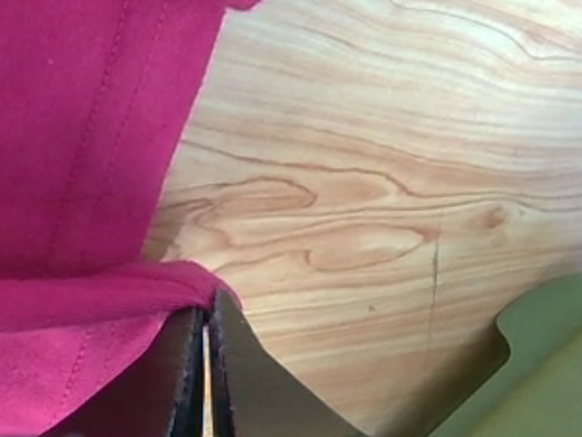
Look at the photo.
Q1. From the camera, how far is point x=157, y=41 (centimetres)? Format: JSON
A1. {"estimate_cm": 13.1}

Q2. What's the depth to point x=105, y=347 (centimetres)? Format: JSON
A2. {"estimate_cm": 16.3}

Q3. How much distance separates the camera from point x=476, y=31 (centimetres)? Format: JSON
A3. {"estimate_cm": 18.3}

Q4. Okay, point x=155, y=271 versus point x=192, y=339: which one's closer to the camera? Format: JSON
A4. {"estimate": "point x=192, y=339"}

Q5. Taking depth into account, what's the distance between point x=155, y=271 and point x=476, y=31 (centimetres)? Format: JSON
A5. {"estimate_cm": 9.5}

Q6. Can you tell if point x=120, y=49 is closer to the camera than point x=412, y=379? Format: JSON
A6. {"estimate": true}

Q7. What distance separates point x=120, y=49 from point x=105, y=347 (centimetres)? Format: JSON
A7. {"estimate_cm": 6.9}

